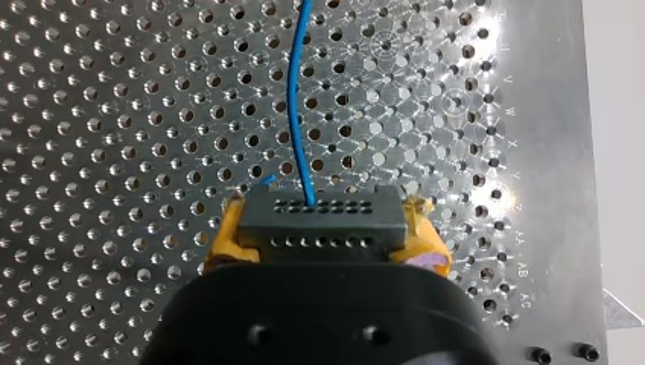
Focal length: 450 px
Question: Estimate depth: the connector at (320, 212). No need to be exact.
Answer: 12 centimeters

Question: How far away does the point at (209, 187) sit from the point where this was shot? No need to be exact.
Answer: 29 centimeters

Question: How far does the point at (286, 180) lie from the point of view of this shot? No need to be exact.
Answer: 29 centimeters

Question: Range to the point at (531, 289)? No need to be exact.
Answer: 29 centimeters

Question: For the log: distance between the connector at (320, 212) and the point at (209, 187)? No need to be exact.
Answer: 19 centimeters

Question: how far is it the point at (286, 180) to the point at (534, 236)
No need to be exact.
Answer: 16 centimeters

